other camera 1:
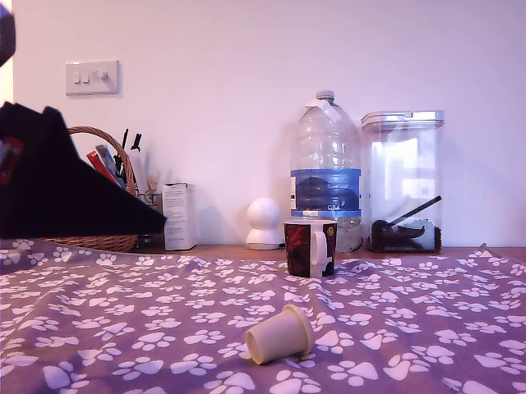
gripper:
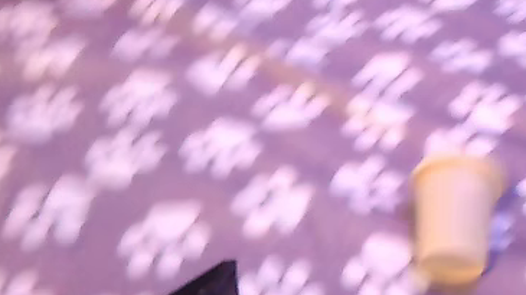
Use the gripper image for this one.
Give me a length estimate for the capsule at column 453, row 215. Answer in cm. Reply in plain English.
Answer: About 4.9 centimeters.
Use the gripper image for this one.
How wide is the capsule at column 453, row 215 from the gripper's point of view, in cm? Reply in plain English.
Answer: Close to 2.8 centimeters.
